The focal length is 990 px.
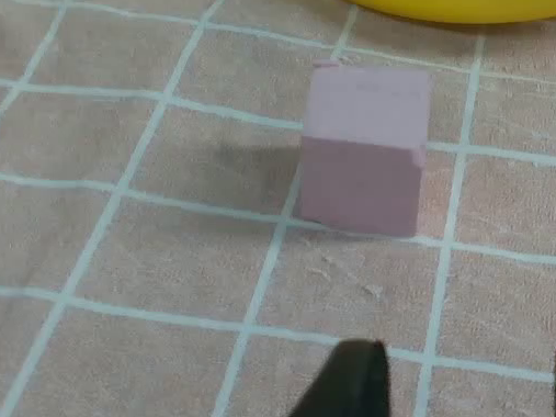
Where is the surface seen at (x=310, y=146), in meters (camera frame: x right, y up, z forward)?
(0.009, 0.017, 0.271)

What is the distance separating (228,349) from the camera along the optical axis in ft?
0.873

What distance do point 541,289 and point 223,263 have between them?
0.295 ft

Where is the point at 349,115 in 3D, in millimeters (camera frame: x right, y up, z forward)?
(19, 26, 274)

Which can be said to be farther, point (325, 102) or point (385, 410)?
point (325, 102)

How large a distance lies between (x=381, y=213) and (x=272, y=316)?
0.043 meters

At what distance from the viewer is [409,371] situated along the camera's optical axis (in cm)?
25.9

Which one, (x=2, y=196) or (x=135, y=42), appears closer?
(x=2, y=196)

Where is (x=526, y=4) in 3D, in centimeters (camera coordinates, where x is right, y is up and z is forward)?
(8.5, 7.0, 33.2)

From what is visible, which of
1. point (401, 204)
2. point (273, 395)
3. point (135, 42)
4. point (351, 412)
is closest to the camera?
point (351, 412)

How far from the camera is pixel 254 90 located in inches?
13.22

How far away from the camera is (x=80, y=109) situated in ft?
1.088

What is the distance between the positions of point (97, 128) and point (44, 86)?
1.14 inches

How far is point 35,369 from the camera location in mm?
265

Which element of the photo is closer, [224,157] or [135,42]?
[224,157]

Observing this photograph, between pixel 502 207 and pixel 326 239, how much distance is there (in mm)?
55

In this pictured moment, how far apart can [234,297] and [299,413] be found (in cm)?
18.1

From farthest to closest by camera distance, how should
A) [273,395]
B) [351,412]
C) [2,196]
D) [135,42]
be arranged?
1. [135,42]
2. [2,196]
3. [273,395]
4. [351,412]

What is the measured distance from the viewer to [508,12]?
33.6 centimetres

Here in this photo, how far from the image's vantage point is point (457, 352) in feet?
0.859

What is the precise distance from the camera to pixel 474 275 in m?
0.279

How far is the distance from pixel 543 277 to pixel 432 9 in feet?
0.379

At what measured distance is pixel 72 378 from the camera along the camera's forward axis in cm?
26.2
